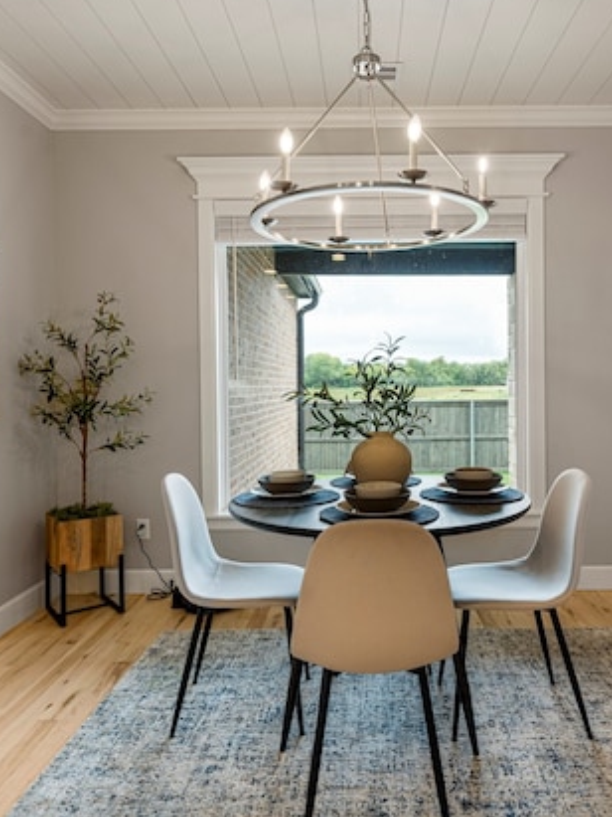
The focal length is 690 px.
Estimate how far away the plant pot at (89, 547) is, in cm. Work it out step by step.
Endpoints: (46, 543), (123, 543)
True size ~ 37.8 cm
Size in pixels = 123 - 46 = 77 px
Depth = focal length * true size / size in pixels = 690 * 37.8 / 77 = 338.7 cm
